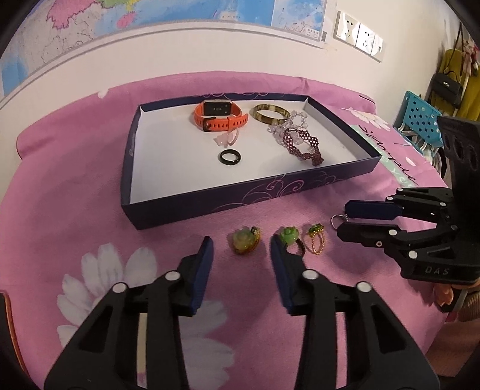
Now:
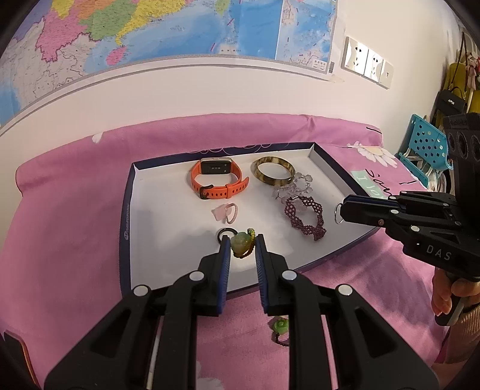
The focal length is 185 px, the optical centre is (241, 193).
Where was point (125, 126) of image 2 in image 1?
[130, 82]
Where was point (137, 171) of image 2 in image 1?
[143, 112]
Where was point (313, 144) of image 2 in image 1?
[308, 97]
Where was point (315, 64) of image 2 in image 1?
[308, 32]
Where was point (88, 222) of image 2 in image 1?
[90, 159]
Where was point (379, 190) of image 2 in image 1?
[372, 143]
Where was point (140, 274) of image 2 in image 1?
[142, 187]
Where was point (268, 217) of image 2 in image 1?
[267, 145]
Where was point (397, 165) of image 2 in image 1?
[390, 130]
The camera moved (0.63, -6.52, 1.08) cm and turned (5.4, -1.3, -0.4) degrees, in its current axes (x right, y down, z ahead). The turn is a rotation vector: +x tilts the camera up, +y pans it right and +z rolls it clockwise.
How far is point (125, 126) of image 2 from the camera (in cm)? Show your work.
Same point in image 1: (130, 82)
Lens distortion: too large to triangulate
Estimated depth ~ 26.7 cm
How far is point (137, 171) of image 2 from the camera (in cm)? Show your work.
Same point in image 1: (143, 112)
Lens distortion: too large to triangulate
Estimated depth ~ 22.2 cm
